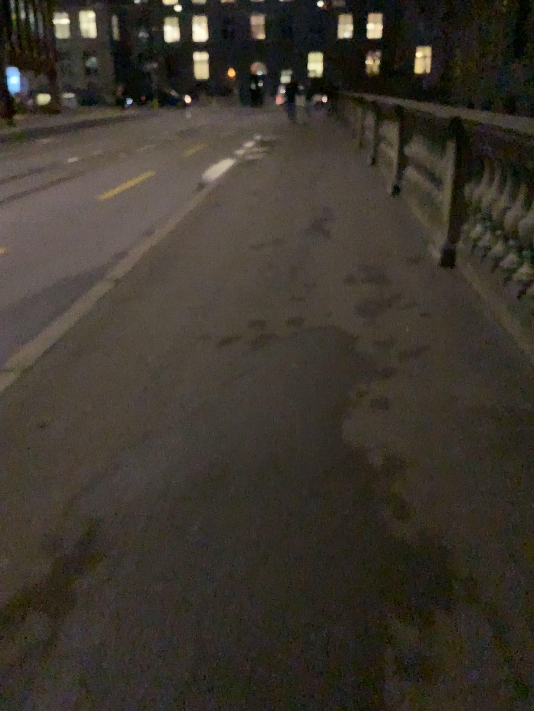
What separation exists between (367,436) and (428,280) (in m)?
2.16

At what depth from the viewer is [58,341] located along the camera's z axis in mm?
3518

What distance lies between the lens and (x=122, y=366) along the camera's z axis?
3137 mm

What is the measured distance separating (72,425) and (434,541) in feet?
5.16

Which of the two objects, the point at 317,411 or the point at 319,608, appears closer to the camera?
the point at 319,608

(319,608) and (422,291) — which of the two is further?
(422,291)

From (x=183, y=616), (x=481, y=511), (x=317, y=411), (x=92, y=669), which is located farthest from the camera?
(x=317, y=411)

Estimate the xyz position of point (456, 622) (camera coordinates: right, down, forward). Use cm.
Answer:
(49, 71, 155)

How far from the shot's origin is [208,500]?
207 cm

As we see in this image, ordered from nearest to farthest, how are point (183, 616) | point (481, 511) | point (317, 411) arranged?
point (183, 616)
point (481, 511)
point (317, 411)

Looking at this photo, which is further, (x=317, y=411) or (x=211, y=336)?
(x=211, y=336)

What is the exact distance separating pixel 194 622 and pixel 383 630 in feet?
1.62

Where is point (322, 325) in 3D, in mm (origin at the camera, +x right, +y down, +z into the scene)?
(341, -137, 3574)

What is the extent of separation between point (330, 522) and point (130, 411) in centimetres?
114

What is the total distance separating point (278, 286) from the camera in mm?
4332

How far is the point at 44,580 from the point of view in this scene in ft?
5.74

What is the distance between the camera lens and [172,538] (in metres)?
1.89

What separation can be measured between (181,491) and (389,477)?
29.4 inches

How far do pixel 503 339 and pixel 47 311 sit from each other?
3.04 meters

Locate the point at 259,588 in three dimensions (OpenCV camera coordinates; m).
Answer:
(-0.02, 0.68, 1.68)

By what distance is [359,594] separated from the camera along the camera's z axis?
1644mm

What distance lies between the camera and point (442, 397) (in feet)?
8.72

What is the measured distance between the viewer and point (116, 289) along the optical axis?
4488 mm
